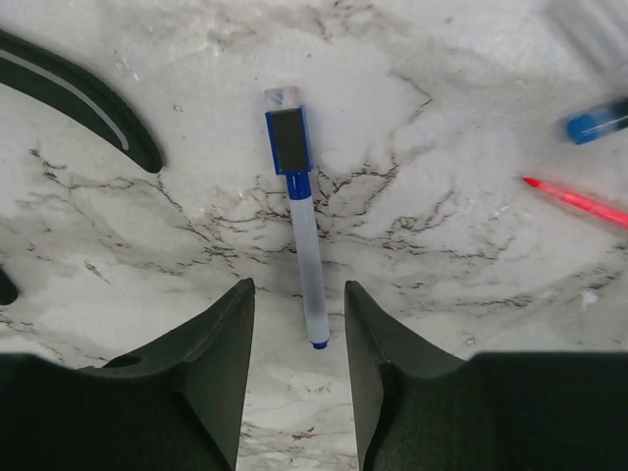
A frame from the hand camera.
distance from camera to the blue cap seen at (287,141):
135 millimeters
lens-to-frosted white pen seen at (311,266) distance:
161 millimeters
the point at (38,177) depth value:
161 millimeters
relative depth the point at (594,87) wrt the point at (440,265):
-31 millimeters
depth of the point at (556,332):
168 millimeters
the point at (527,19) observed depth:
124 millimeters
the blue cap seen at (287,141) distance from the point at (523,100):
84 millimeters
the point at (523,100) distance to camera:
133 millimeters
